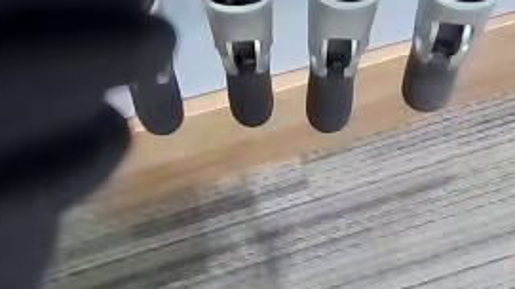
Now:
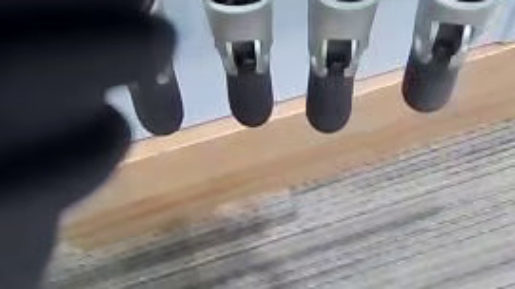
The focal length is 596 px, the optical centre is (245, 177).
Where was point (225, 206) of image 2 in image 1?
[236, 173]
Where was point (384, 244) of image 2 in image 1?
[394, 212]
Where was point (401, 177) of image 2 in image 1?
[412, 147]
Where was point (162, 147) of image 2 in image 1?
hidden
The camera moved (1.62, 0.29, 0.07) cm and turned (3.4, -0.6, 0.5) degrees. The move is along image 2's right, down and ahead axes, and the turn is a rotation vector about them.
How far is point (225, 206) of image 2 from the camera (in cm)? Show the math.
Match in image 1: (236, 173)
Lens distortion: small
Without the rotation = (236, 173) rotated by (-3.4, 0.6, -0.5) degrees = (242, 208)
Shift in x = 242 - 225 = 17 px
Pixels from centre = 242 - 245 = -3 px
Depth = (focal length × move right - pixels from centre × move ahead) / shift = (596 × 1.62 - (-3) × 0.07) / 17 = (965.52 - (-0.21)) / 17 = 965.73 / 17 = 56.8 cm
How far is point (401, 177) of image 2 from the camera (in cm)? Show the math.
Match in image 1: (412, 147)
Lens distortion: small
Without the rotation = (412, 147) rotated by (-3.4, 0.6, -0.5) degrees = (418, 181)
Shift in x = 418 - 401 = 17 px
Pixels from centre = 418 - 245 = 173 px
Depth = (focal length × move right - pixels from centre × move ahead) / shift = (596 × 1.62 - 173 × 0.07) / 17 = (965.52 - 12.11) / 17 = 953.41 / 17 = 56.1 cm
